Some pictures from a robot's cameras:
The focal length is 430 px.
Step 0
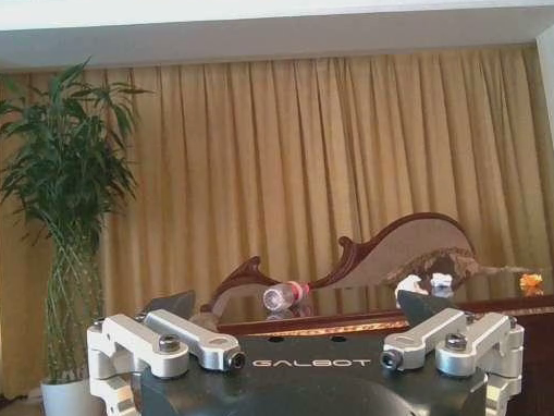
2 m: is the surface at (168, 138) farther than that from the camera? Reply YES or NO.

YES

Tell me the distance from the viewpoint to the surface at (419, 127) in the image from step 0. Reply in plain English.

The camera is 3.28 m from the surface at (419, 127) in the image from step 0.

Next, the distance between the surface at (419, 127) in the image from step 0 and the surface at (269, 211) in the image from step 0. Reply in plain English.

Roughly 1.33 m in a straight line.

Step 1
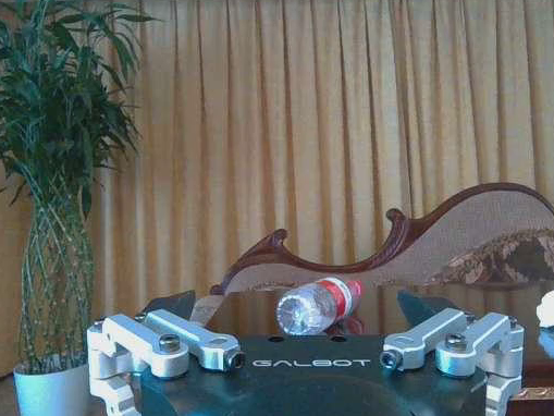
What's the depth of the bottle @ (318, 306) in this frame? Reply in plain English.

Maybe 0.56 m.

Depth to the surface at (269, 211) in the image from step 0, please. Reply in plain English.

3.12 m.

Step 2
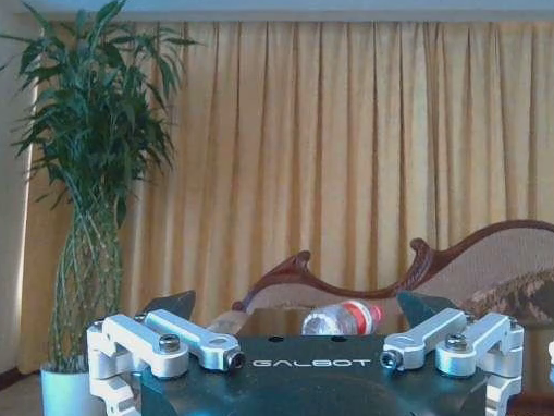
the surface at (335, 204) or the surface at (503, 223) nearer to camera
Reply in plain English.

That would be the surface at (503, 223).

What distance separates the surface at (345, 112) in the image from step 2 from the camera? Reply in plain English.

Approximately 2.66 m.

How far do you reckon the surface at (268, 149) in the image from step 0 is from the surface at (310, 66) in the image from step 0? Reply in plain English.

About 0.72 m.

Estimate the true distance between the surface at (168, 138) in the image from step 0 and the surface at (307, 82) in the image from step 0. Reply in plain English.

Around 1.13 m, point to point.

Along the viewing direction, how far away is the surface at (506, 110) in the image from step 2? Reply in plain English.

2.63 m from the camera.

